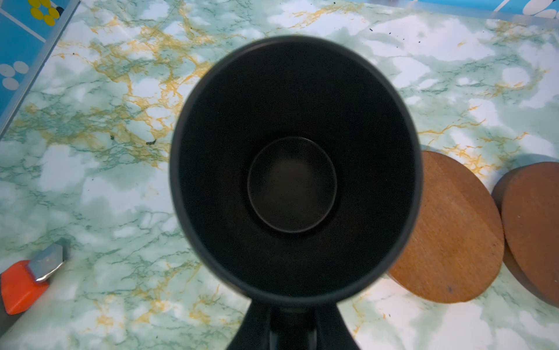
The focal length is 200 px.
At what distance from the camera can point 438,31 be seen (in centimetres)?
22.2

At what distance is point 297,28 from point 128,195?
23.3 centimetres

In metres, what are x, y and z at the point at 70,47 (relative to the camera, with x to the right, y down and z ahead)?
(-0.246, -0.118, 0.216)

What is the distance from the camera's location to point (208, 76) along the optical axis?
0.067 m

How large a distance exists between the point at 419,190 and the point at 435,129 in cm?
16.8

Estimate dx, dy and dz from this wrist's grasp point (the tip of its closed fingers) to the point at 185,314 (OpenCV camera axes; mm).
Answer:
(-81, 58, 56)

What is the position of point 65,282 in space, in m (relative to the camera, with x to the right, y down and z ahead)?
(-0.180, 0.089, 0.156)

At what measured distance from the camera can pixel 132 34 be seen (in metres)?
0.221

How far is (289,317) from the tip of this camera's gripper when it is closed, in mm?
31

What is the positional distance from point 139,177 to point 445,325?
10.92 inches

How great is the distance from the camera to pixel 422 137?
0.618 feet

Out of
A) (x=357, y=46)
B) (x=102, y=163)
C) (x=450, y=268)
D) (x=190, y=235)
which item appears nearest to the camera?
(x=190, y=235)

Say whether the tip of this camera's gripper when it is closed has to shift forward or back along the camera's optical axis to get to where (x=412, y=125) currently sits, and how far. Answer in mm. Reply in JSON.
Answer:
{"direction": "back", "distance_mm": 30}

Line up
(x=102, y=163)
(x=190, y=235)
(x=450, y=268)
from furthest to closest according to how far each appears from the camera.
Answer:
(x=102, y=163), (x=450, y=268), (x=190, y=235)

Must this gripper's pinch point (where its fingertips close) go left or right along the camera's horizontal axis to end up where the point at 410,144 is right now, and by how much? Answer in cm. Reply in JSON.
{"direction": "right", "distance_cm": 4.0}

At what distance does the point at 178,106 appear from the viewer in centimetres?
19.8

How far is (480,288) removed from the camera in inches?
5.72

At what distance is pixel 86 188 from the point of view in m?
0.176

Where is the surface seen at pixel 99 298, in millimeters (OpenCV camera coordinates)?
(-150, 99, 153)

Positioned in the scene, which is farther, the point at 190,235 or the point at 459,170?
the point at 459,170

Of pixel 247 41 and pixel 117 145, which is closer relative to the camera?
pixel 117 145

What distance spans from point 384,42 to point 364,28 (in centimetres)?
2.7

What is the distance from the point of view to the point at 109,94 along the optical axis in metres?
0.201

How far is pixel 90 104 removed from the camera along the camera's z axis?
198mm

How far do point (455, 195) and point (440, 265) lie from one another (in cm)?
5.4

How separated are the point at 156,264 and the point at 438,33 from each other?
0.355m
